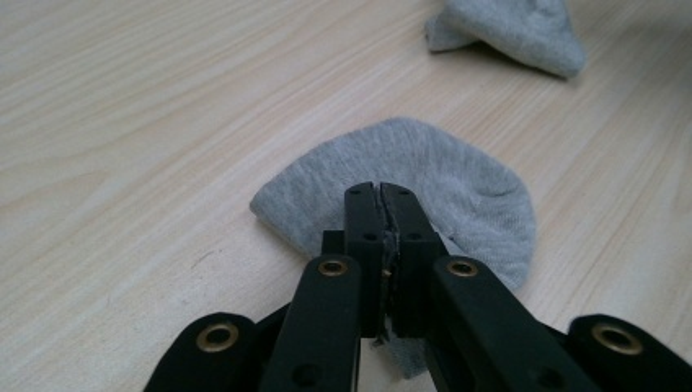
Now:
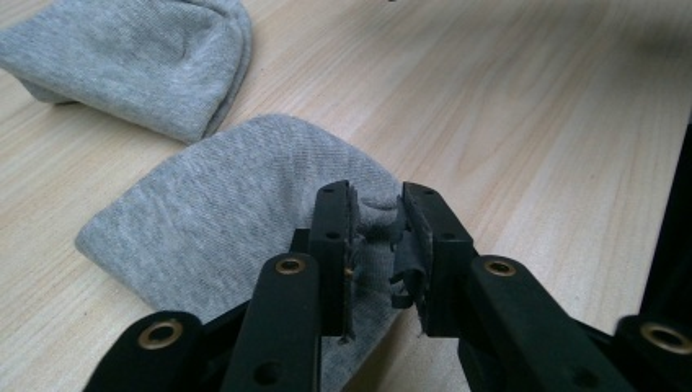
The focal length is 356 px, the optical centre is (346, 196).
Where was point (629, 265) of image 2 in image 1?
out of view
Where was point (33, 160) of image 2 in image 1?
[300, 134]
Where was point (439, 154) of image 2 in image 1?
[655, 188]
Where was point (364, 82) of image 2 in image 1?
[575, 111]
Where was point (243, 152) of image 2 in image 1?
moved
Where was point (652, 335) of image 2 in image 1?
on the gripper
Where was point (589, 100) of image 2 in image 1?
out of view
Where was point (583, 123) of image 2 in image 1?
out of view
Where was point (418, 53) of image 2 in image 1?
[620, 91]
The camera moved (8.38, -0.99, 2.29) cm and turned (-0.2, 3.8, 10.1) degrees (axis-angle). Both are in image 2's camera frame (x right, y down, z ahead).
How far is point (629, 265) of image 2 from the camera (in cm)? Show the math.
Match in image 1: out of view, so can't triangulate
Depth: about 11.3 cm
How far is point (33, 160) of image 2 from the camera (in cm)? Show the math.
Match in image 1: (300, 134)
Lens distortion: small
Without the rotation = (300, 134) rotated by (0.2, -3.8, -10.1) degrees = (265, 143)
Parallax in x = 265 - 33 = 232 px
Pixels from centre = 265 - 346 = -81 px
Depth = (focal length * move right - pixels from centre * move ahead) / parallax = (356 * 8.38 - (-81) * 2.29) / 232 = (2983.28 - (-185.49)) / 232 = 3168.77 / 232 = 13.7 cm
